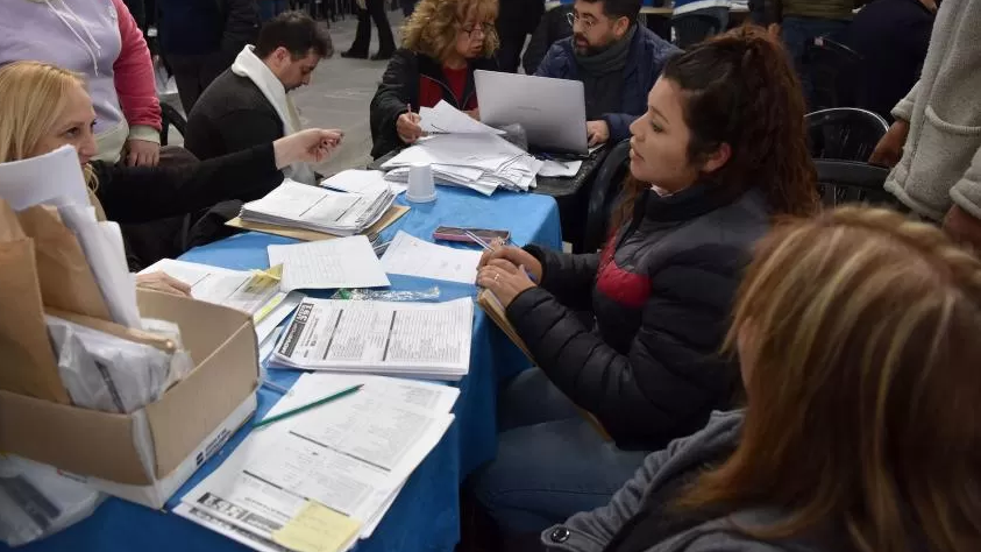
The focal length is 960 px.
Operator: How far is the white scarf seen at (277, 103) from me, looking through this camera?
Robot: 256.5 cm
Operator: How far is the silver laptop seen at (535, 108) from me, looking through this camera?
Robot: 253.4 cm
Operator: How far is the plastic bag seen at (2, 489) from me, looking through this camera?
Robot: 124.6 cm
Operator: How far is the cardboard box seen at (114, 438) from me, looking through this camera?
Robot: 116.6 cm
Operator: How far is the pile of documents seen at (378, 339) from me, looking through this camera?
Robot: 156.2 cm
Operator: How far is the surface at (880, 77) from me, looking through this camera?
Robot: 342.5 cm
